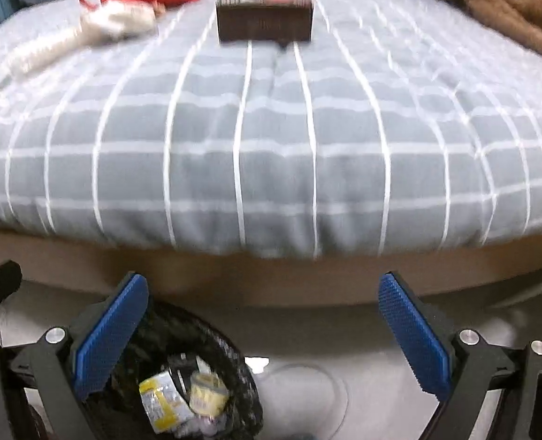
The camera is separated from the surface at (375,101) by 18.7 centimetres.
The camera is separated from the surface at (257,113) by 17.7 centimetres.
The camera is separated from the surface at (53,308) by 56.6 centimetres.
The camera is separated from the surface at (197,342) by 41.4 centimetres.
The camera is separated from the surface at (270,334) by 58.8 centimetres.
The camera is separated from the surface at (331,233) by 18.0 centimetres.
